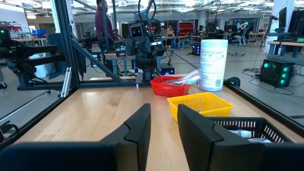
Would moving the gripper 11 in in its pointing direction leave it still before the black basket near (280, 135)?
No

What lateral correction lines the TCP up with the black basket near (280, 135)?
Right 25.7 cm

